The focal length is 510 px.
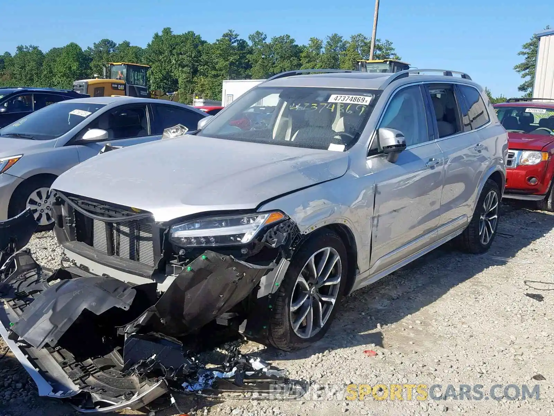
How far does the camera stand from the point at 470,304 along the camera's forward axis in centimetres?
466

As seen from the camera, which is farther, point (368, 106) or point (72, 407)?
point (368, 106)

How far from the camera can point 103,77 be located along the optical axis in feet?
122

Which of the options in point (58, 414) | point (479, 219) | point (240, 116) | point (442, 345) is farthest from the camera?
point (479, 219)

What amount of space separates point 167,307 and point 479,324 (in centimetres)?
274

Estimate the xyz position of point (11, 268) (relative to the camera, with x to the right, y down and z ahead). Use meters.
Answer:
(-1.90, 0.43, 3.66)

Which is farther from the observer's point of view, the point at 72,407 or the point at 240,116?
the point at 240,116

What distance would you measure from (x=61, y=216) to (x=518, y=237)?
19.7ft

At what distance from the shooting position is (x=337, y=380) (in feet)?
10.8

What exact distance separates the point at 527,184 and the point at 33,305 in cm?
763

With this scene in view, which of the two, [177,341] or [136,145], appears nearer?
[177,341]

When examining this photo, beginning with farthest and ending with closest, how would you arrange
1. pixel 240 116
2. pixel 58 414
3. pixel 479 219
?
pixel 479 219
pixel 240 116
pixel 58 414

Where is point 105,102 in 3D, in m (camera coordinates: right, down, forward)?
(-2.39, -1.47, 7.13)

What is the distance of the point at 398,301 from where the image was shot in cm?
464

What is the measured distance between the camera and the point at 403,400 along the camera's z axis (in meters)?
3.15

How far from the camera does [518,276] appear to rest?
5457 millimetres

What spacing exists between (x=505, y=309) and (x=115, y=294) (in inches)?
136

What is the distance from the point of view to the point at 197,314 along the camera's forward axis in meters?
2.88

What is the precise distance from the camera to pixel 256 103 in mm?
4820

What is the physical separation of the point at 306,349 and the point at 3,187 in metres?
4.16

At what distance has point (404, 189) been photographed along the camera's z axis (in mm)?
4156

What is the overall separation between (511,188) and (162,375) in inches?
289

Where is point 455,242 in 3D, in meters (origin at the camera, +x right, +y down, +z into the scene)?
(2.14, 0.41, 6.11)
